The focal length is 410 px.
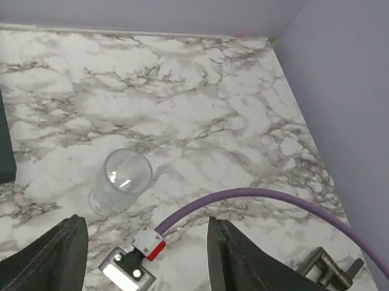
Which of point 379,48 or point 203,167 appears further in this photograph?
point 379,48

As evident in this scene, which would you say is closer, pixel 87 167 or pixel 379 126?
pixel 87 167

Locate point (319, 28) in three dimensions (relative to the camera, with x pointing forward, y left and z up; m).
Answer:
(0.923, -0.268, 0.249)

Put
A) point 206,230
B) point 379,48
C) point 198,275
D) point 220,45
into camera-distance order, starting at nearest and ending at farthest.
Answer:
point 198,275
point 206,230
point 379,48
point 220,45

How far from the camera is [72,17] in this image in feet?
2.43

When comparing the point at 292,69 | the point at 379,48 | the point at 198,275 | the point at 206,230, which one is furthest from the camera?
the point at 292,69

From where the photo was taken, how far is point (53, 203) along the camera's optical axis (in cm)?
59.0

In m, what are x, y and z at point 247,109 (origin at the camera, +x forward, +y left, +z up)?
(0.863, -0.108, 0.074)

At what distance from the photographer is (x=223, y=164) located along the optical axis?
30.18 inches

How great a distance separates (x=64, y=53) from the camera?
724 mm

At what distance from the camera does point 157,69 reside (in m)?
0.80

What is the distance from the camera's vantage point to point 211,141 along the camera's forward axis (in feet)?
2.56

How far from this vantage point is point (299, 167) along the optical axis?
0.85 meters

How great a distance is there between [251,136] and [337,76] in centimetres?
23.1

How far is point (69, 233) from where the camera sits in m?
0.12

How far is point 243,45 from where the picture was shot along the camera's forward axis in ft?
3.12

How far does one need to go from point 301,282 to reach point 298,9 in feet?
3.10

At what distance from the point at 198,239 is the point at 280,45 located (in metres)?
0.57

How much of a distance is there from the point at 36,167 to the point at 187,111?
307 millimetres

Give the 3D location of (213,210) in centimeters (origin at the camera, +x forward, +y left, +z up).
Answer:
(71.0, -3.3, -11.3)

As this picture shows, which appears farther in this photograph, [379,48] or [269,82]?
[269,82]

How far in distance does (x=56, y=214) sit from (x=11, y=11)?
353 mm

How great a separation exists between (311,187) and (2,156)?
1.906 ft
